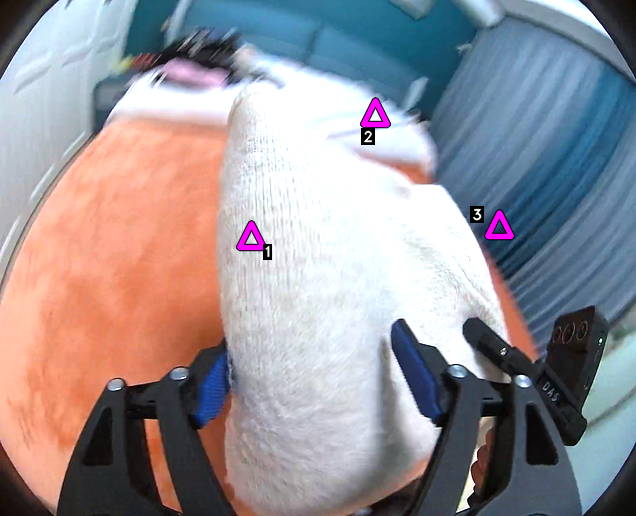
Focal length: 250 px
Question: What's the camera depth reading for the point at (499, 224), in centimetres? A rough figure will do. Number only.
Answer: 137

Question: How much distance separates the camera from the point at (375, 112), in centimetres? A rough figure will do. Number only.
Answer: 117

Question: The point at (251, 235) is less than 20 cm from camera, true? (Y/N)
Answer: Y

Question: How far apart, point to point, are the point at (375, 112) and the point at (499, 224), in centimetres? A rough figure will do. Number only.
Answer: 114

